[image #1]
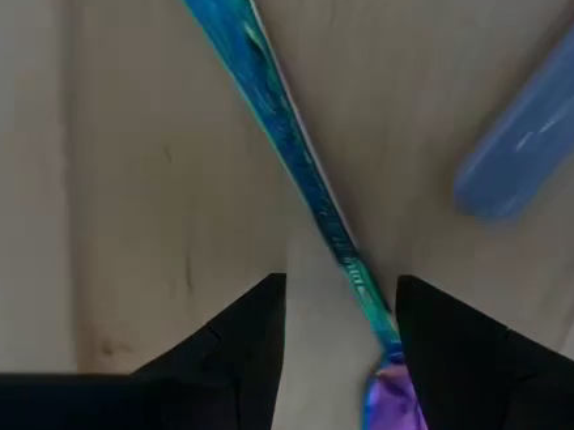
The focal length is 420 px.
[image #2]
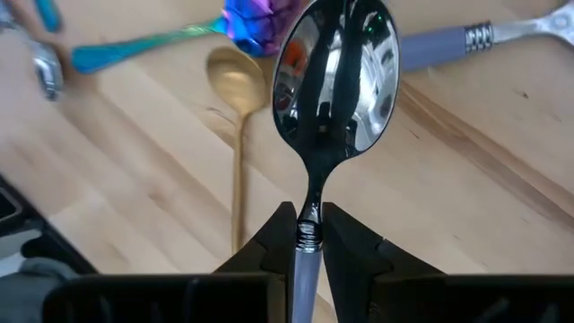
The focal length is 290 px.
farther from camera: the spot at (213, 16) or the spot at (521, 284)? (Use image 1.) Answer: the spot at (521, 284)
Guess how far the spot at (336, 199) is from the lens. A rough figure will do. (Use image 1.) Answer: 4 inches
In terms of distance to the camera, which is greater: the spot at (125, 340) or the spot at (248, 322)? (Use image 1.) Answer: the spot at (125, 340)
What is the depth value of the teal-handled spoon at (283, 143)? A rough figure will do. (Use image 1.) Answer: 4 inches
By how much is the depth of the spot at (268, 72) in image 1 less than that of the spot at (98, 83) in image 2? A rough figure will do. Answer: 5 inches
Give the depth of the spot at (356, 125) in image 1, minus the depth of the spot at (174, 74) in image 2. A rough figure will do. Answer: -4 inches
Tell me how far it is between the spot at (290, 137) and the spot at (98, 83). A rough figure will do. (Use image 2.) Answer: 8 inches
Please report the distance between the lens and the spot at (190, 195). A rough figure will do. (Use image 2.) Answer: 9 inches
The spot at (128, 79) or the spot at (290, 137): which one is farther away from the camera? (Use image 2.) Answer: the spot at (128, 79)
